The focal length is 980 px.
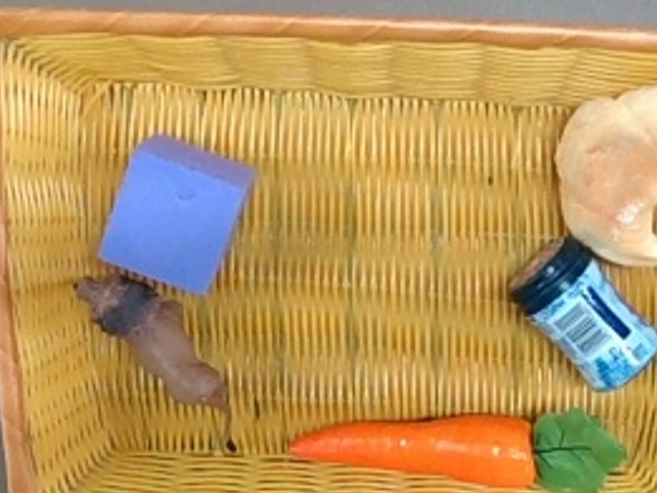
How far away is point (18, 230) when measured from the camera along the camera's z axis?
1.696 feet

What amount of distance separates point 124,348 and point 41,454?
2.94 inches

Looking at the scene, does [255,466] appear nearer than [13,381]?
No

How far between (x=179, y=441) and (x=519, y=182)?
249 millimetres

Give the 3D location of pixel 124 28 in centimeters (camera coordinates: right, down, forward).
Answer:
(-9.9, -10.6, 49.3)

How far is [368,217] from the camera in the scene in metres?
0.554

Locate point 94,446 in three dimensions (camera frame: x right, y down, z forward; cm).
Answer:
(-13.6, 11.8, 57.4)

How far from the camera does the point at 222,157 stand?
0.546 m

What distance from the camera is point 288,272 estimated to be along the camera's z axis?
56.1cm

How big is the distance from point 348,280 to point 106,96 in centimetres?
16.8

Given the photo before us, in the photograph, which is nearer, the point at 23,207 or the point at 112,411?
the point at 23,207

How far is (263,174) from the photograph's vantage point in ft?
1.821

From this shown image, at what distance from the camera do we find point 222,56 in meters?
0.510

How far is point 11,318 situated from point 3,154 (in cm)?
8.4

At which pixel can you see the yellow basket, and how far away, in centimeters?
(341, 33), 48.5 centimeters

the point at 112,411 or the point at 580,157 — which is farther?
the point at 112,411

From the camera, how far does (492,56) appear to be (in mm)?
491

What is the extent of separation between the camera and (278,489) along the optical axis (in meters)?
0.556
